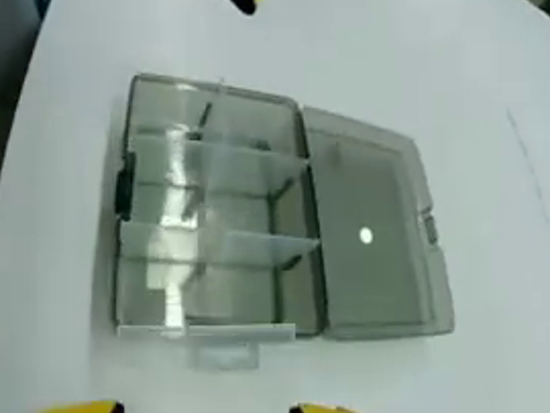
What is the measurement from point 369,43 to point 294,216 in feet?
0.90

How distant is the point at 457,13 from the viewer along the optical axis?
2.049 ft

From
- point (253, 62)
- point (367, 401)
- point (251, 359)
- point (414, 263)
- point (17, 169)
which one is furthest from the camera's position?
point (253, 62)

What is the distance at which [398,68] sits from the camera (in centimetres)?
45.9

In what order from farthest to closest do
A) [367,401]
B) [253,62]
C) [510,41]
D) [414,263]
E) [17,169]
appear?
[510,41] → [253,62] → [414,263] → [367,401] → [17,169]

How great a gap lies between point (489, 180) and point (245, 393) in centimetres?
35.4

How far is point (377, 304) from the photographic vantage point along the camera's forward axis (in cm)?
28.1

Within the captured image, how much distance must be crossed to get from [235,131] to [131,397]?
19.9 cm

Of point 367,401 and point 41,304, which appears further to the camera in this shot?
point 367,401

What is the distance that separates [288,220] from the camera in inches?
11.43

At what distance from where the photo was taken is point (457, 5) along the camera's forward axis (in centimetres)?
64.3

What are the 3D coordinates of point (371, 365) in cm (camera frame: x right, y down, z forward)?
(7.1, 11.1, 28.7)

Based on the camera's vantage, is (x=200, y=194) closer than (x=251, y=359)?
No

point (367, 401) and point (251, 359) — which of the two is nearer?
point (251, 359)

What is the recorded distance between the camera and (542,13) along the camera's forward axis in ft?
3.14

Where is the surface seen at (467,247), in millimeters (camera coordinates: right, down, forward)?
(183, 37, 378)

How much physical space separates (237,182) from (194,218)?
0.04 meters

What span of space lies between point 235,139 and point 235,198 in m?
0.05

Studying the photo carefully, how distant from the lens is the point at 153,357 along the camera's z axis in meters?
0.23

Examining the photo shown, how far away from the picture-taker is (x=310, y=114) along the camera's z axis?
311 mm

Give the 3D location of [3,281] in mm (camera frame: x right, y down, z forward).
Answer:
(-157, 44, 213)

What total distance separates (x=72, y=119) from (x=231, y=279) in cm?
15.9

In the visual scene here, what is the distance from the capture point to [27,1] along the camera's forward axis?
287mm
